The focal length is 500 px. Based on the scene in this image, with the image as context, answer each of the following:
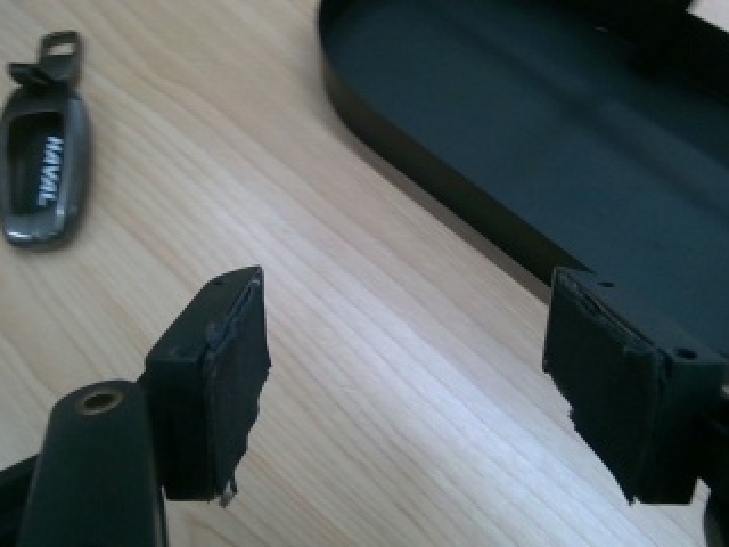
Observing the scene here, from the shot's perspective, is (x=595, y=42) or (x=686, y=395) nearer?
(x=686, y=395)

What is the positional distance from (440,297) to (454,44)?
0.153m

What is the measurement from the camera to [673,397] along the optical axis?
67mm

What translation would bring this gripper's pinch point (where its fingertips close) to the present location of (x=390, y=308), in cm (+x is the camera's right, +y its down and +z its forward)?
(0.3, 0.9, 10.0)

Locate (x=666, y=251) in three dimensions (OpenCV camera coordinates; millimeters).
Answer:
(137, -10, 224)

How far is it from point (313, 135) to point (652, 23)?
0.617 feet

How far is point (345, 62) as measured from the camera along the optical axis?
27.1cm

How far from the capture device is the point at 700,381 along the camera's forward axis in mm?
67

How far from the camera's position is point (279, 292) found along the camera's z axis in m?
0.215

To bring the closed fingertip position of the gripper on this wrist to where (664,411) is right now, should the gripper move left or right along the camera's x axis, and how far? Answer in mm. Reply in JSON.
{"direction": "right", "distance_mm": 33}

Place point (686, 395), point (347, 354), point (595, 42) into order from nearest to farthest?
point (686, 395) → point (347, 354) → point (595, 42)

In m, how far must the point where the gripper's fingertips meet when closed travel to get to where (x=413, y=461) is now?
0.100

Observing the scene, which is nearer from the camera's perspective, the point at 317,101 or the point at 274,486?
the point at 274,486

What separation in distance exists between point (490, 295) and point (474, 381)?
0.128 ft

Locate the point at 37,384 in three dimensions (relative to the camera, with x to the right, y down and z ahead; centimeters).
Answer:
(-13.2, 4.5, 19.8)

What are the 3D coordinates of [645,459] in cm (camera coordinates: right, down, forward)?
(4.0, 2.7, 7.1)

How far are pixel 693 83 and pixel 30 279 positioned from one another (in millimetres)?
343

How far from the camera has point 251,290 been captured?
9.0 centimetres

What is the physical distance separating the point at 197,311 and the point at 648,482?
7.3 cm

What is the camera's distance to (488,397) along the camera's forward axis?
0.198 meters

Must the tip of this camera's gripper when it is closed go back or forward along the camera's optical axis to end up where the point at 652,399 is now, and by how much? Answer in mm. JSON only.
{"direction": "back", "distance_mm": 44}

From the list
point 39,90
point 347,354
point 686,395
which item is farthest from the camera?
point 39,90

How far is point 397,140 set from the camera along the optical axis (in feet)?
0.739

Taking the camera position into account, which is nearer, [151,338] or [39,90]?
[151,338]

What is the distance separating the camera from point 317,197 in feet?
0.771

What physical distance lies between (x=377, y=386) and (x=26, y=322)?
0.151 metres

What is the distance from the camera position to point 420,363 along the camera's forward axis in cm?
20.3
